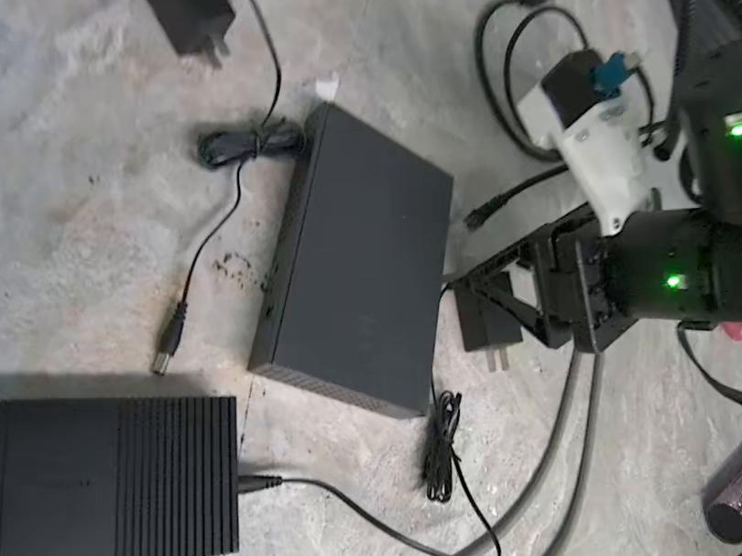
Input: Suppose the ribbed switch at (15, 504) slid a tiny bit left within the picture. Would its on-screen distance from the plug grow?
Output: yes
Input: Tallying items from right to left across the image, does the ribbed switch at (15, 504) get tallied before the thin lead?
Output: no
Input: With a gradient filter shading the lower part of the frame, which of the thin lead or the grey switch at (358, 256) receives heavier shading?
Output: the thin lead
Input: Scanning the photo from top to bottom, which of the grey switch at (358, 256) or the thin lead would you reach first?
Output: the grey switch
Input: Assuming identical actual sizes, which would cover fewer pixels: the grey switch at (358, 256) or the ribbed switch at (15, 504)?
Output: the grey switch
